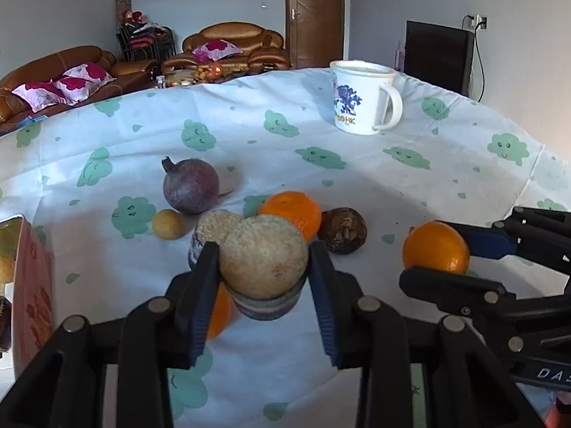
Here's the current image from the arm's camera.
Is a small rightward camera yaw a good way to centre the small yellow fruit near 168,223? no
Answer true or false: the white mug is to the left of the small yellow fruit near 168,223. false
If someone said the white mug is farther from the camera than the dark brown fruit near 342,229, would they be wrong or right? right
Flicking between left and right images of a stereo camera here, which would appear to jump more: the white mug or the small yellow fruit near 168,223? the small yellow fruit
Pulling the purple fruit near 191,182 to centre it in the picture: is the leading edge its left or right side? right
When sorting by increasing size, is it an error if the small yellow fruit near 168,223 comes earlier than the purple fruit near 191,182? no
